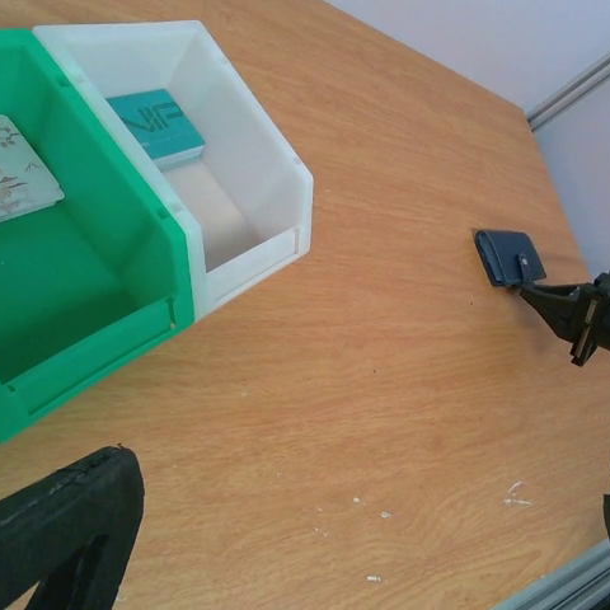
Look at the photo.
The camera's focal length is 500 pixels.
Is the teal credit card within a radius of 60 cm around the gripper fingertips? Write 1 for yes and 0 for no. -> 1
